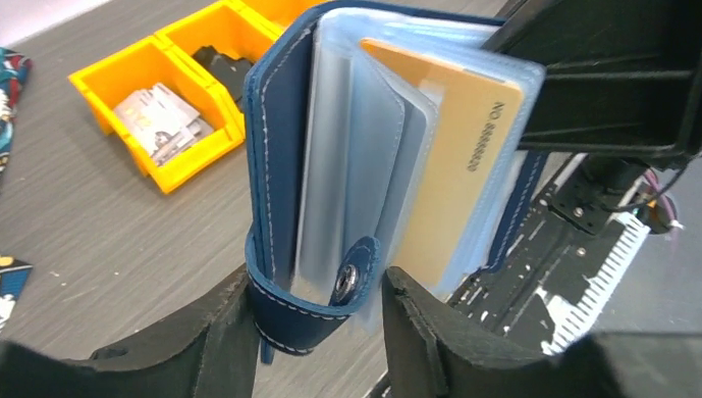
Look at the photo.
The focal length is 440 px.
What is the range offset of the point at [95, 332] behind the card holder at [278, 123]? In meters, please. 0.318 metres
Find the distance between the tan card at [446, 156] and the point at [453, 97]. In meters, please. 0.019 metres
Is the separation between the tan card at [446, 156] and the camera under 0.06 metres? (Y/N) N
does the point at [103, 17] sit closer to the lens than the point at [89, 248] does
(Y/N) N
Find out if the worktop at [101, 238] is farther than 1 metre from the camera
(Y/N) N
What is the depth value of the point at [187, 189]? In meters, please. 0.538 metres
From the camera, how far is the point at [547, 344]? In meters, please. 0.483 metres
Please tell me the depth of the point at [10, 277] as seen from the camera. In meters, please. 0.446 metres
